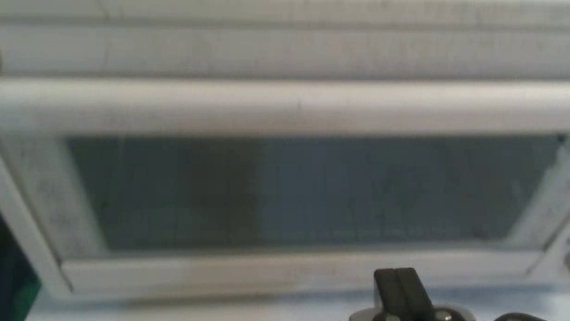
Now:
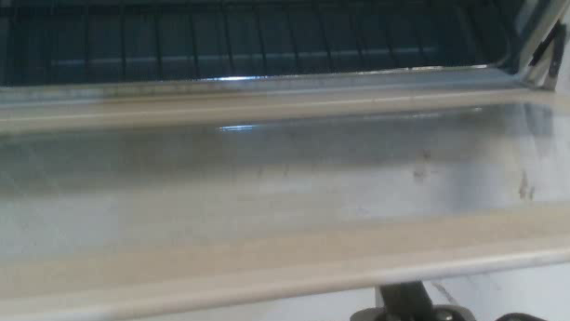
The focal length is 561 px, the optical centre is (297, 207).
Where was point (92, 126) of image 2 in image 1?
[172, 295]
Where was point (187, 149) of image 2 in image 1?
[242, 314]
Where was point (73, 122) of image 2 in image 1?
[159, 292]
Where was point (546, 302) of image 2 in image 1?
out of view
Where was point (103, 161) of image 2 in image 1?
out of view
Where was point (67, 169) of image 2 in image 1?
out of view
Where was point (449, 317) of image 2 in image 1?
on the gripper
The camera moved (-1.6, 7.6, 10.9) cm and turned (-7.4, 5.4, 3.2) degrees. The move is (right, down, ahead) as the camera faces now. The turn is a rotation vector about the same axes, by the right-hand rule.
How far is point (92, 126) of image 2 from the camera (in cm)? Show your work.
Match in image 1: (172, 295)
Lens distortion: small
With the camera's turn undone = (172, 295) rotated by (7.4, -5.4, -3.2) degrees = (120, 232)
Disparity in y = 232 - 126 = 106 px
Pixels from centre = 232 - 207 = 25 px
Depth = (focal length × move down - pixels from centre × move ahead) / disparity = (561 × 7.6 - 25 × 10.9) / 106 = (4263.6 - 272.5) / 106 = 3991.1 / 106 = 37.7 cm
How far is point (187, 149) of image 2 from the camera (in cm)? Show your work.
Match in image 1: (242, 314)
Lens distortion: small
With the camera's turn undone = (242, 314) rotated by (7.4, -5.4, -3.2) degrees = (193, 246)
Disparity in y = 246 - 149 = 97 px
Pixels from centre = 246 - 207 = 39 px
Depth = (focal length × move down - pixels from centre × move ahead) / disparity = (561 × 7.6 - 39 × 10.9) / 97 = (4263.6 - 425.1) / 97 = 3838.5 / 97 = 39.6 cm
